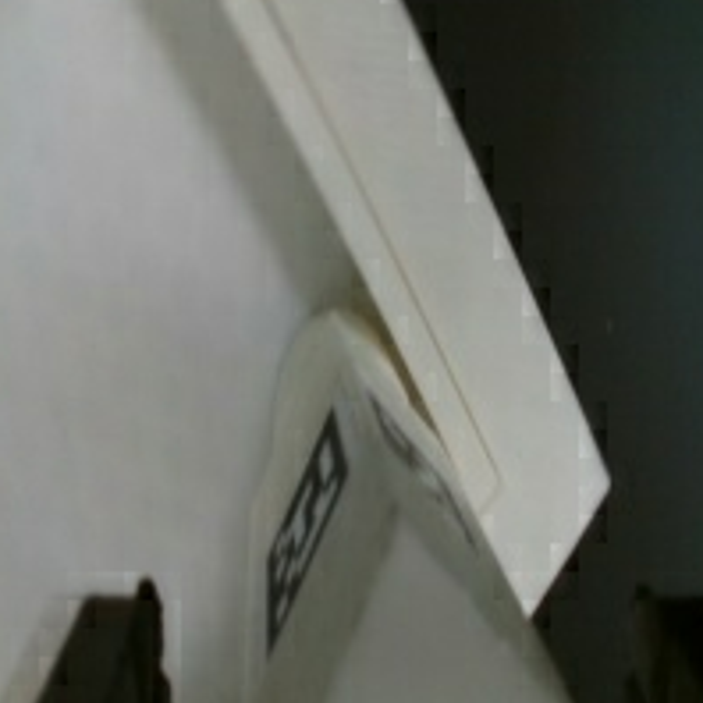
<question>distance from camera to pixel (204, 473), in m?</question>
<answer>About 0.149 m.</answer>
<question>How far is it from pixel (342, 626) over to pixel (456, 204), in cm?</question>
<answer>I'd say 7.2 cm.</answer>
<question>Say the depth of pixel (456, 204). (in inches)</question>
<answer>That's 4.8 in.</answer>
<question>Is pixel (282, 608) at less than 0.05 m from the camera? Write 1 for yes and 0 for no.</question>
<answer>0</answer>
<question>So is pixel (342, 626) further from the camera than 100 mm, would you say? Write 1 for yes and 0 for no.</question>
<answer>0</answer>
